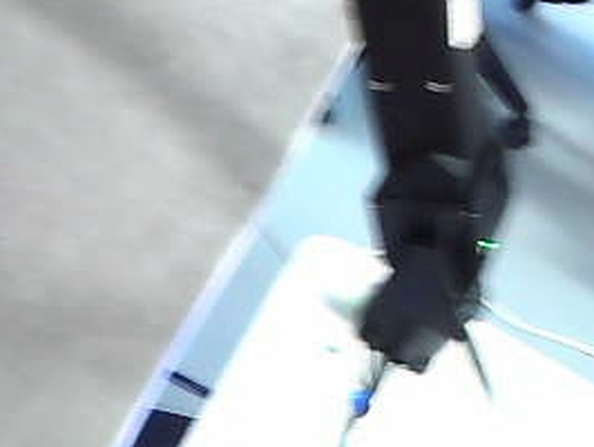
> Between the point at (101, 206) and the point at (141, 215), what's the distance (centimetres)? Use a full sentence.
The vector from the point at (101, 206) to the point at (141, 215) has a length of 2.7 centimeters.
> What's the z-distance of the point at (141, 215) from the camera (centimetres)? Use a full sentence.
The camera sees the point at (141, 215) at a depth of 64.6 centimeters.
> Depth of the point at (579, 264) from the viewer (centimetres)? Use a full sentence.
From the viewpoint of this photo, the point at (579, 264) is 185.8 centimeters away.
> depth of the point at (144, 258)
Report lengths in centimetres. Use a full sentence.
The distance from the camera to the point at (144, 258) is 62.9 centimeters.
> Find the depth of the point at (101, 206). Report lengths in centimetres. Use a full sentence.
The depth of the point at (101, 206) is 63.8 centimeters.
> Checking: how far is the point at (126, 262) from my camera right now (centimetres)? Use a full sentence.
The distance between the lens and the point at (126, 262) is 62.2 centimeters.
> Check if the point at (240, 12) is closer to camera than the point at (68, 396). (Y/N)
N.
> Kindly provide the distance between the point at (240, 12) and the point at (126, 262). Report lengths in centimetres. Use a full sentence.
Measured in 3D, the distance from the point at (240, 12) to the point at (126, 262) is 25.6 centimeters.
